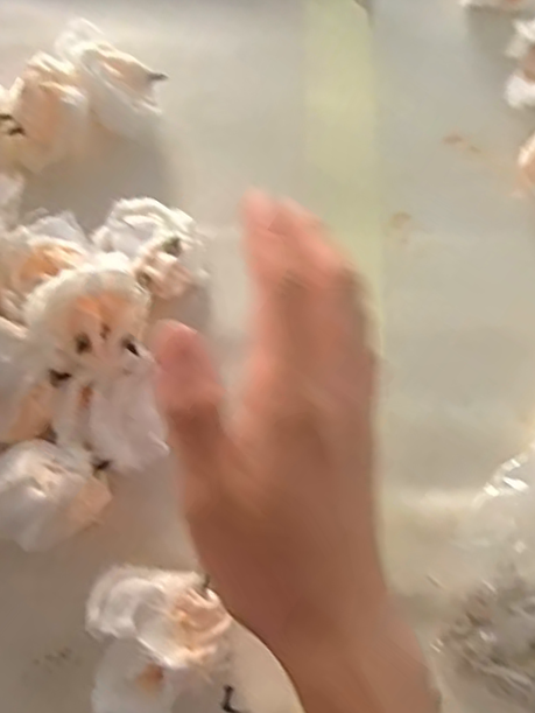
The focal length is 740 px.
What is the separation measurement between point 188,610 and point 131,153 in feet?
0.825

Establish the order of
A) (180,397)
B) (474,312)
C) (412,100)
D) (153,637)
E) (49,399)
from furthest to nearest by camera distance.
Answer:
1. (412,100)
2. (474,312)
3. (49,399)
4. (153,637)
5. (180,397)

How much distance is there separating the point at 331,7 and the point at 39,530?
0.367 m

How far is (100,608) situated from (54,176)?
24.0cm

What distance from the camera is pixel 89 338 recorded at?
0.341 meters

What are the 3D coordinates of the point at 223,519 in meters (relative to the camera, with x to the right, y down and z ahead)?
(-0.015, 0.056, 0.252)

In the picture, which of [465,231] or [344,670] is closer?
[344,670]

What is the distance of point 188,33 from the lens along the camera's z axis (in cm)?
46.2

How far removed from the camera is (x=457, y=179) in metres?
0.439

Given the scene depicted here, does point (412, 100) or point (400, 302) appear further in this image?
point (412, 100)

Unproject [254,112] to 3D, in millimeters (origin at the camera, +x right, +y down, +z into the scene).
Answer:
(-8, -147, 447)

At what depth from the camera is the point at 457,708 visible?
0.334m

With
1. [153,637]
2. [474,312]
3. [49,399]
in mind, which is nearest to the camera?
[153,637]

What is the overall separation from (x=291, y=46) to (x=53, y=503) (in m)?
0.318

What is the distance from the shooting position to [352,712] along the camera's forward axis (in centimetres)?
25.6

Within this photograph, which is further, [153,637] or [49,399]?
[49,399]

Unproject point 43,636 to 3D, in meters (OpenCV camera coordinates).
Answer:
(-0.103, 0.129, 0.335)

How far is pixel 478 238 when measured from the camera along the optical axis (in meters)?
0.425

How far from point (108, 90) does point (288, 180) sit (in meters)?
0.112

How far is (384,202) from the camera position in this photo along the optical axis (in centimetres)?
42.9

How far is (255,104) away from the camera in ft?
1.475

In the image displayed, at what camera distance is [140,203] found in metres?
0.385

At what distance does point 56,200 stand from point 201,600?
0.778 feet
